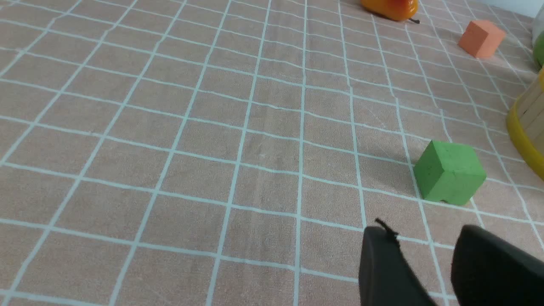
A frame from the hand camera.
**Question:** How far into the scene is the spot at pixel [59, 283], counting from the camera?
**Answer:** 6.7 in or so.

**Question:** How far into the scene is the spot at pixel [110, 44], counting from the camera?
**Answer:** 12.5 in or so.

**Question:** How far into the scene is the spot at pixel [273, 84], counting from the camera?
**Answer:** 12.9 in or so.

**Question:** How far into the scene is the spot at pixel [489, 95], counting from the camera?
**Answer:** 15.9 in or so.

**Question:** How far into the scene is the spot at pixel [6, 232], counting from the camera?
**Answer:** 7.2 in or so.

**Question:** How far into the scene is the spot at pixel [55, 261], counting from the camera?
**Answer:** 7.0 in or so.

